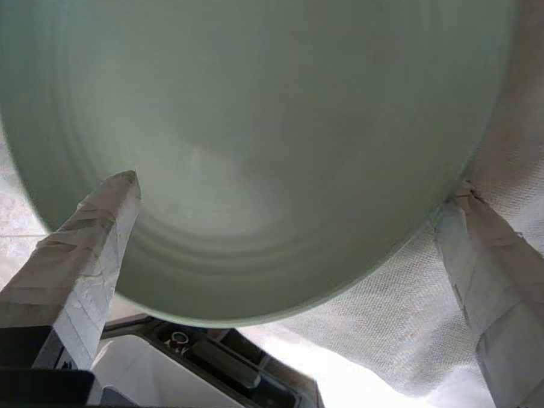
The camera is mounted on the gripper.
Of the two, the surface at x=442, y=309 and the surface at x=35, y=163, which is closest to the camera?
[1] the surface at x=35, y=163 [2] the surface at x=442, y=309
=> 2
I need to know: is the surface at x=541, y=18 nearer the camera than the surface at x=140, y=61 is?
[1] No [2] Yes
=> 2
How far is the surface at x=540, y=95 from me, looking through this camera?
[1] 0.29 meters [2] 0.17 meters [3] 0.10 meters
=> 3
